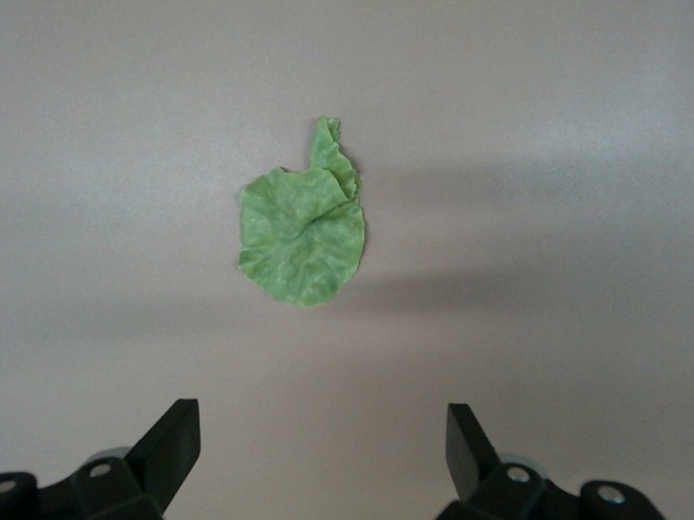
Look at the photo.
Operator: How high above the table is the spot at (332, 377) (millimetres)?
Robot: It's 0 mm up.
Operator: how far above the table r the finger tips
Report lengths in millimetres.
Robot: The drop is 197 mm.
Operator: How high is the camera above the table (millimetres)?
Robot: The camera is at 346 mm.
